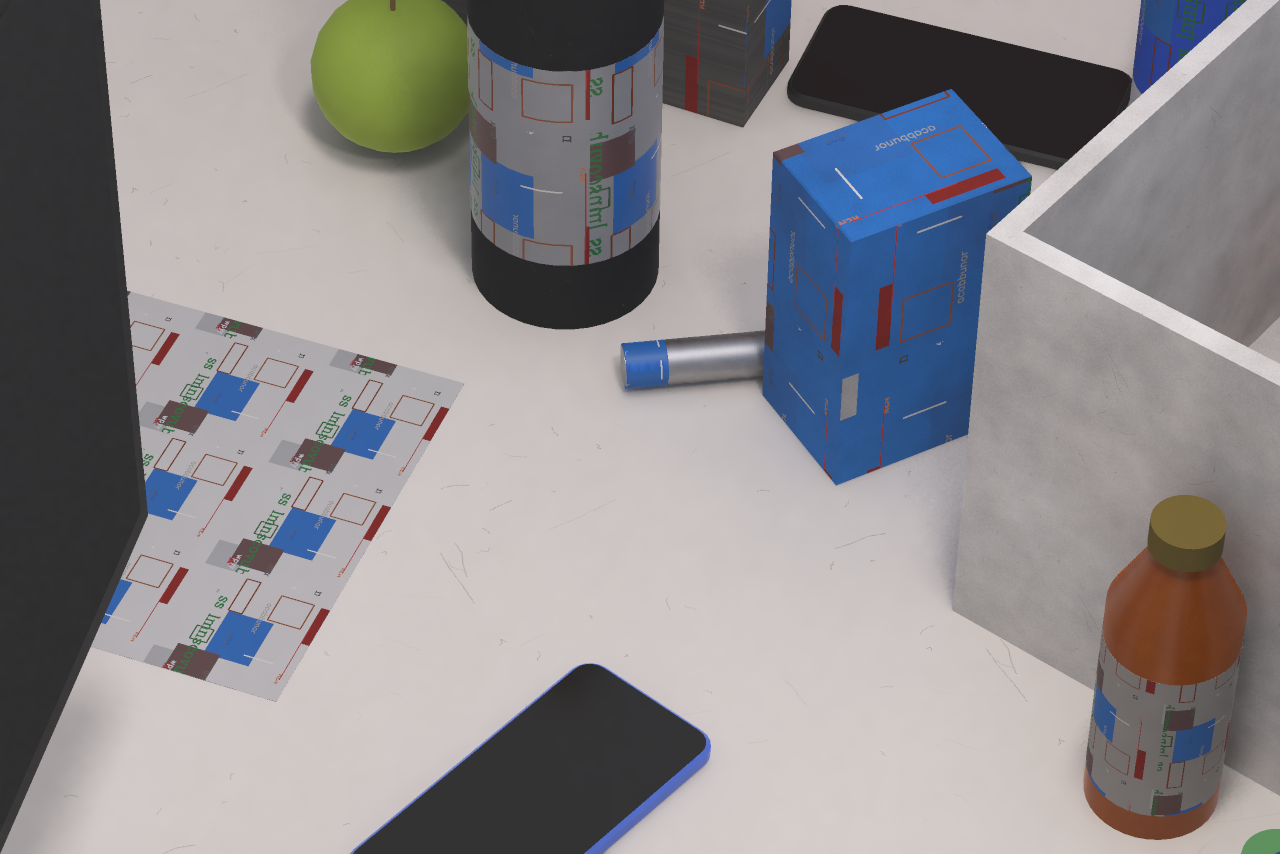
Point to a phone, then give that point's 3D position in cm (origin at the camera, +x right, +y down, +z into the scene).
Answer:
[981, 70], at (16.8, -17.5, 217.4)

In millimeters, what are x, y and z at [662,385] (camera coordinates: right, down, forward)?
(10, -19, 2018)

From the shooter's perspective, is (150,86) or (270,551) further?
(150,86)

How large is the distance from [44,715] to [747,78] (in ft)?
1.967

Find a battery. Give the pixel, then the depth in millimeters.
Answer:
[692, 359], 2010 millimeters

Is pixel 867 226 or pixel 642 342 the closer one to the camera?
pixel 867 226

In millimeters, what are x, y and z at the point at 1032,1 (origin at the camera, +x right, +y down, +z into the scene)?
(197, -214, 2226)

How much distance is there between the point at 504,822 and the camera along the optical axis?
1.825 meters

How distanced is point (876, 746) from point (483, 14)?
14.39 inches

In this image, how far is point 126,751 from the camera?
6.105 feet

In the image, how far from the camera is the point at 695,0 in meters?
2.111

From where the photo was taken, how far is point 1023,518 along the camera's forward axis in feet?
6.094

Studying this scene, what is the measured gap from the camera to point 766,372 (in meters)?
2.006

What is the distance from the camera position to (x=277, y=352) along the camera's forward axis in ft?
6.679

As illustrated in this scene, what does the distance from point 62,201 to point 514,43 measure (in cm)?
38.8

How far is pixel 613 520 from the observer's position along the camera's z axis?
1.961 meters

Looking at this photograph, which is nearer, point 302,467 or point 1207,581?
point 1207,581

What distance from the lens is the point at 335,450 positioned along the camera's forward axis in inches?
78.36

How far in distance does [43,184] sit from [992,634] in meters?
0.534
